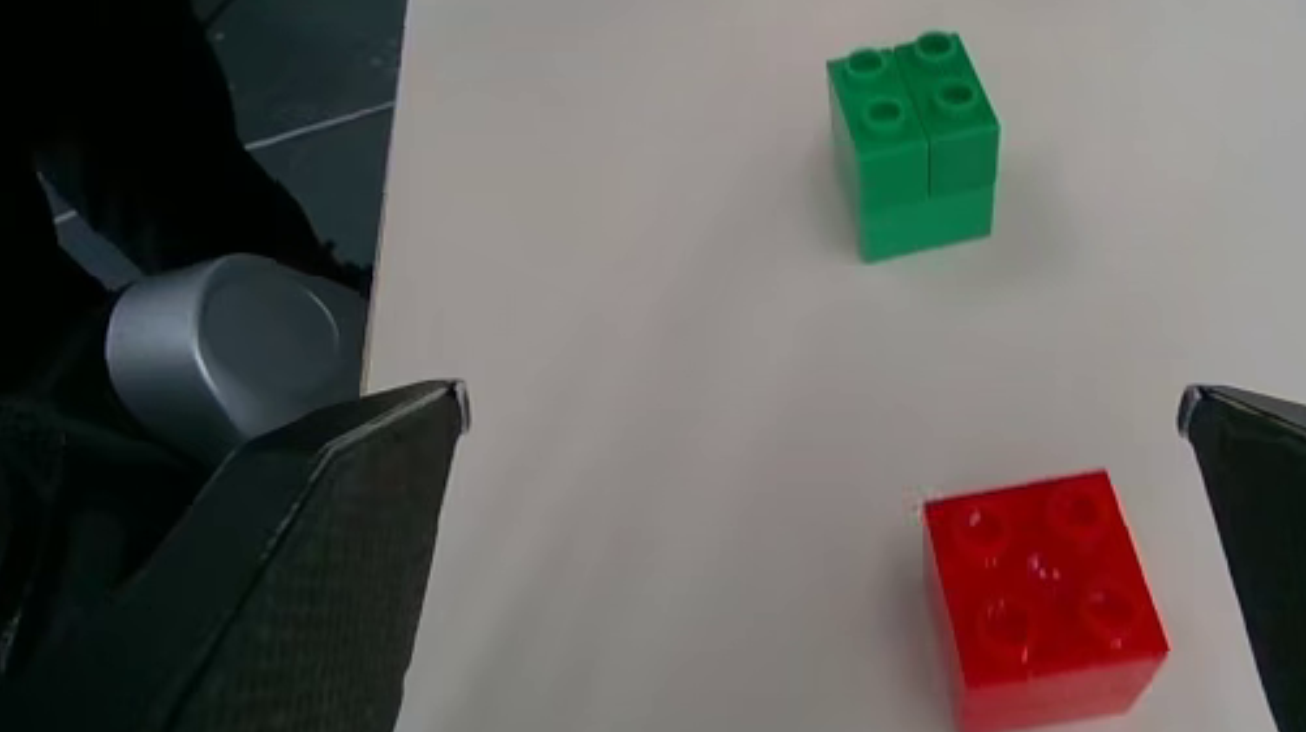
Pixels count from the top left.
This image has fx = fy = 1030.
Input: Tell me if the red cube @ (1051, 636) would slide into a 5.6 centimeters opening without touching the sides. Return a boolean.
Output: true
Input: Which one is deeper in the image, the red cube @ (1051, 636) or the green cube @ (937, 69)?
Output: The green cube.
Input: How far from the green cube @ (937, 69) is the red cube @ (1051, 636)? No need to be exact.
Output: It comes to 12 centimeters.
